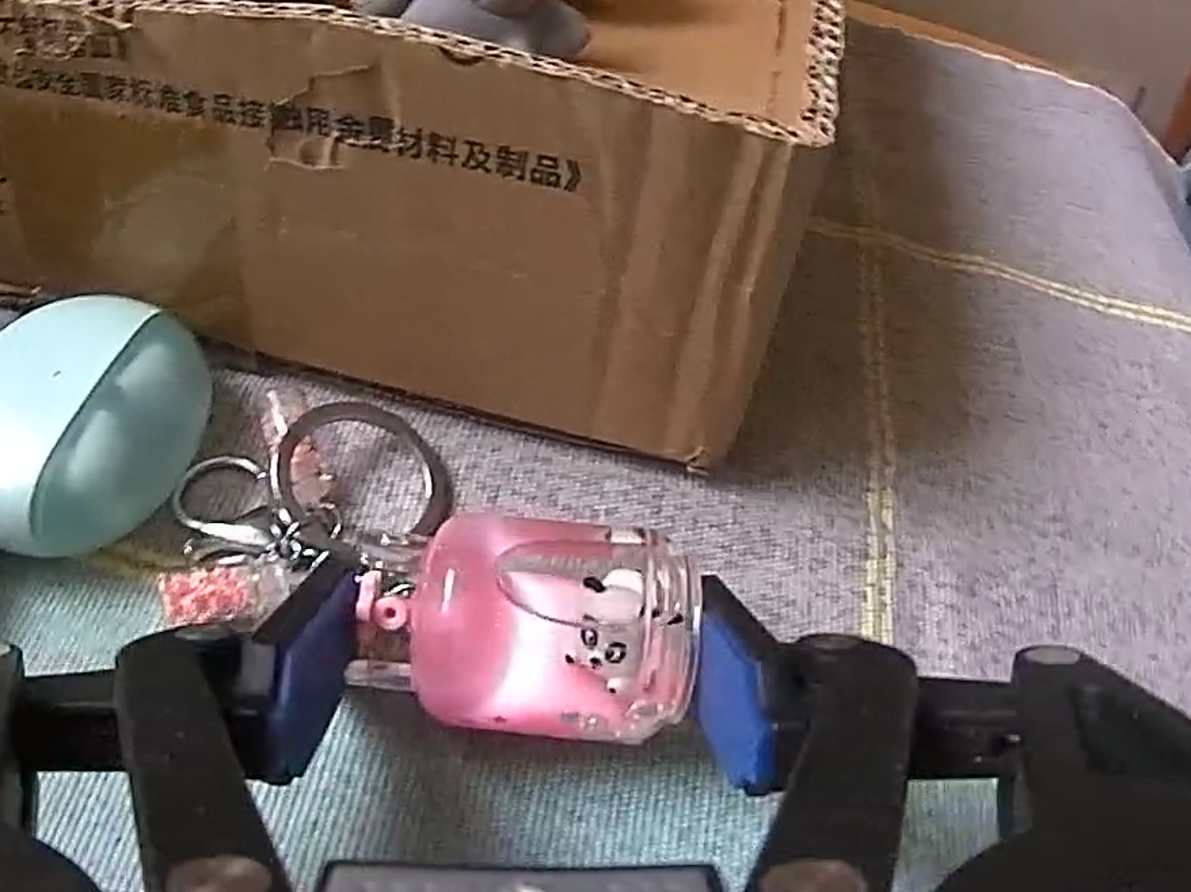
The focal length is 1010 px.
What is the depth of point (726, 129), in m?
0.141
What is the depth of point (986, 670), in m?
0.166
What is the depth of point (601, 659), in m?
0.120
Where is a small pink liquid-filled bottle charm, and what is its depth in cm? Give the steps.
Position in the image: (555, 635)
Endpoints: (518, 735), (541, 520)
Apparent size = √((541 - 518)² + (735 - 520)²) = 216 px
Physical size ≈ 2.8 cm
Depth = focal length · physical size / apparent size = 1010 · 2.8 / 216 = 13.1 cm
